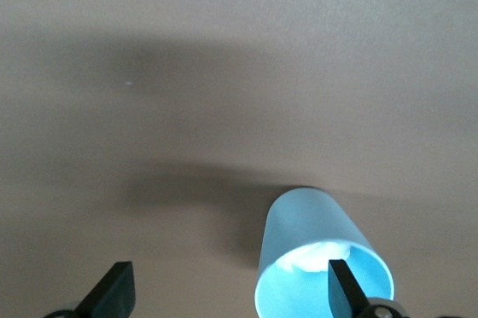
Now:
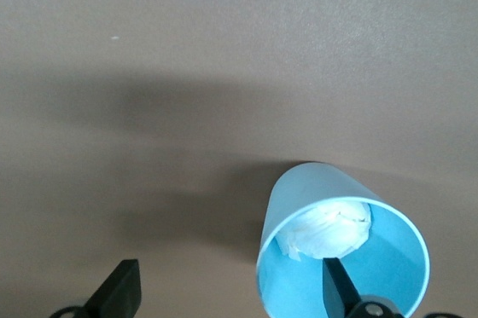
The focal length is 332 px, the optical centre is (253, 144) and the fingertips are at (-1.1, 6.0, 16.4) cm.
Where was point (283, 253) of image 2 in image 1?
[279, 267]
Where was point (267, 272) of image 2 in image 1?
[265, 288]
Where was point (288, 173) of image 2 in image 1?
[284, 197]
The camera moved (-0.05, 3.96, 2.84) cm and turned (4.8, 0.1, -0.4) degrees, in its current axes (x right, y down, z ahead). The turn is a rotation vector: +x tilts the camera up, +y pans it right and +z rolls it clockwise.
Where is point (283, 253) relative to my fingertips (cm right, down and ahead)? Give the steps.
Same point in image 1: (279, 267)
Lens distortion: small
With the camera's turn undone = (279, 267) rotated by (-4.8, -0.1, 0.4) degrees = (278, 300)
Disparity in y = 300 − 253 = 47 px
Pixels from centre = 300 − 144 = 156 px
Depth = (focal length × move down − pixels from centre × move ahead) / disparity = (332 × 3.96 − 156 × 2.84) / 47 = (1314.72 − 443.04) / 47 = 871.68 / 47 = 18.5 cm
Right of the camera = (x − centre x) × depth / focal length = (283 − 253) × 18.5 / 332 = 1.7 cm
Down from the camera = (y − centre y) × depth / focal length = (253 − 144) × 18.5 / 332 = 6.1 cm
Offset = (right, down, depth) − fingertips = (1.7, 6.1, 18.5) − (-1.1, 6.0, 16.4) = (2.8, 0.1, 2.1) cm
Is that point where the fingertips would close? no
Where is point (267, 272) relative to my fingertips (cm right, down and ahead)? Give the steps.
Same point in image 1: (265, 288)
Lens distortion: small
With the camera's turn undone = (265, 288) rotated by (-4.8, -0.1, 0.4) degrees = (264, 322)
Disparity in y = 322 − 272 = 50 px
Pixels from centre = 322 − 144 = 178 px
Depth = (focal length × move down − pixels from centre × move ahead) / disparity = (332 × 3.96 − 178 × 2.84) / 50 = (1314.72 − 505.52) / 50 = 809.2 / 50 = 16.2 cm
Right of the camera = (x − centre x) × depth / focal length = (267 − 253) × 16.2 / 332 = 0.7 cm
Down from the camera = (y − centre y) × depth / focal length = (272 − 144) × 16.2 / 332 = 6.2 cm
Offset = (right, down, depth) − fingertips = (0.7, 6.2, 16.2) − (-1.1, 6.0, 16.4) = (1.8, 0.2, -0.2) cm
Is that point where the fingertips would close? yes
